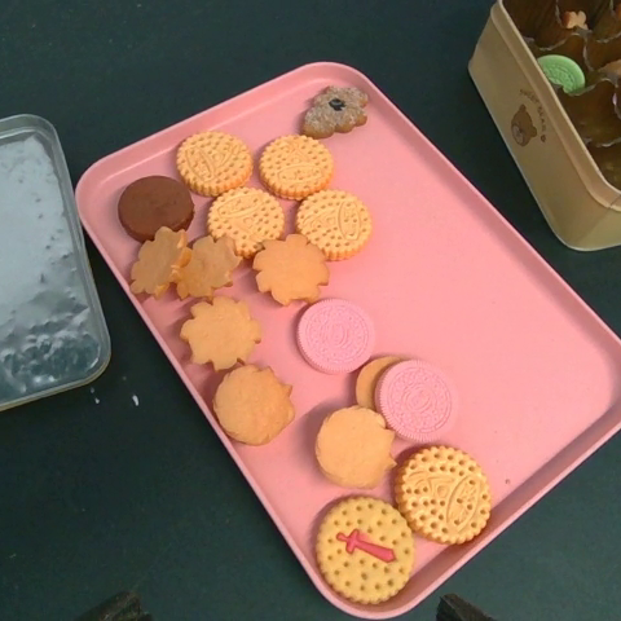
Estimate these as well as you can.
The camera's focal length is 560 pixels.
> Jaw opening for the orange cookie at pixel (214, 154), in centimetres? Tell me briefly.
Close to 4.7 centimetres.
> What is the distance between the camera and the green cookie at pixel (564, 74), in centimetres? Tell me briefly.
Somewhere near 36.9 centimetres.
